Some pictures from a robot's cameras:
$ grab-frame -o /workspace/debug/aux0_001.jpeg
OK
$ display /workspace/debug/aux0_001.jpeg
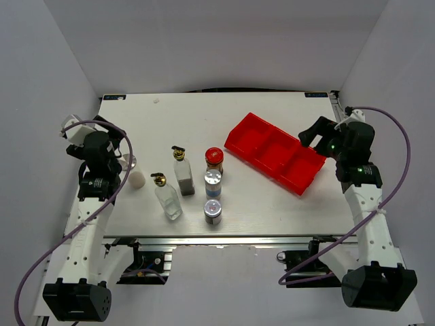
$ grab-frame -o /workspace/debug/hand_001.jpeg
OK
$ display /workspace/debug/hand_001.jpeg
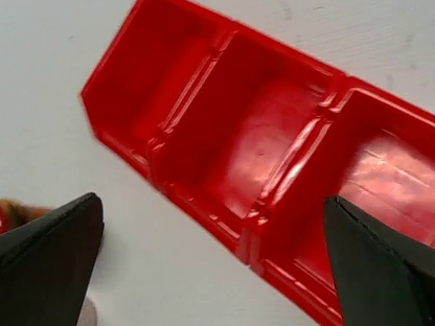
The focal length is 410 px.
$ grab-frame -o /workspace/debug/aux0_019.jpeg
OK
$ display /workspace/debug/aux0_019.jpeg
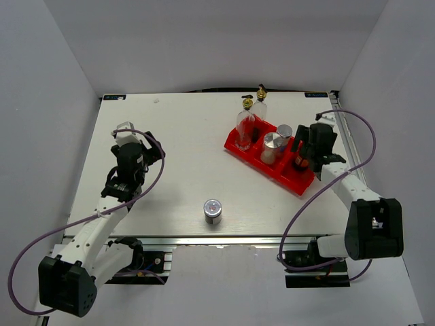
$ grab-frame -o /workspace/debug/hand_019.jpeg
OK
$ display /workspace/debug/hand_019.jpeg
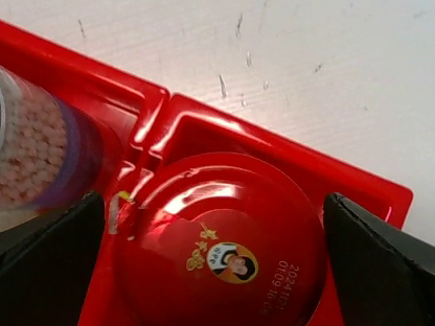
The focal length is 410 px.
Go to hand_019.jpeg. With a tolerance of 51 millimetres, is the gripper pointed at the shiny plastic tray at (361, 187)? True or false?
false
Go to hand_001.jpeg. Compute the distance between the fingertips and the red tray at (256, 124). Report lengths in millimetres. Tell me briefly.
Around 276 millimetres, I'd say.
